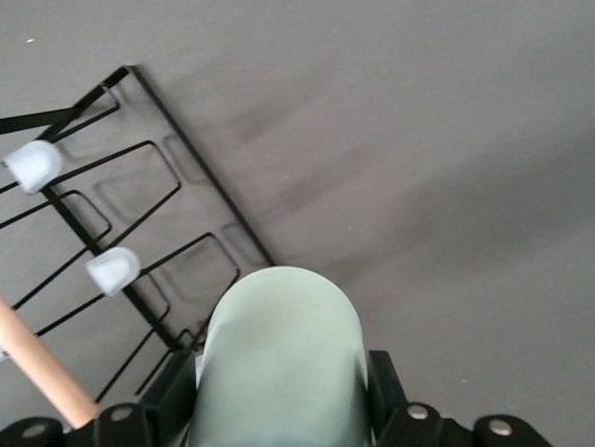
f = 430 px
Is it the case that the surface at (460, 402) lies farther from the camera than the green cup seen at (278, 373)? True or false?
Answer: True.
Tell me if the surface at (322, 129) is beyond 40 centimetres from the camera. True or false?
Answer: False.
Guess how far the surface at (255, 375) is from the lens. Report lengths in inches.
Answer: 5.3
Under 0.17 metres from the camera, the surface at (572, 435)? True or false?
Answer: False.
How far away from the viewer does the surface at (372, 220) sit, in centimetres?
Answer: 35.4
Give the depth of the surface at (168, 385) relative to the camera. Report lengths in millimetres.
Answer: 131
